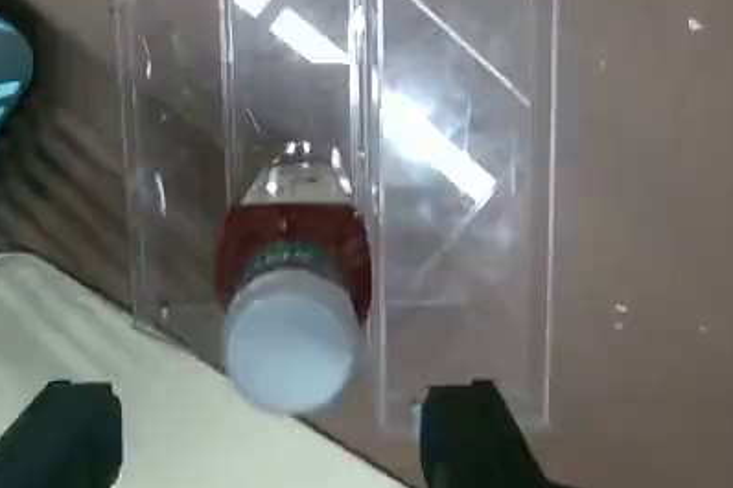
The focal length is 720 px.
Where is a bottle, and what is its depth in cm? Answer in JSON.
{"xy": [295, 249], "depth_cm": 24.5}
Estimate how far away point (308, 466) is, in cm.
50.1
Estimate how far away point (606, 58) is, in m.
0.470
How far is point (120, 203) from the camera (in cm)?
47.8
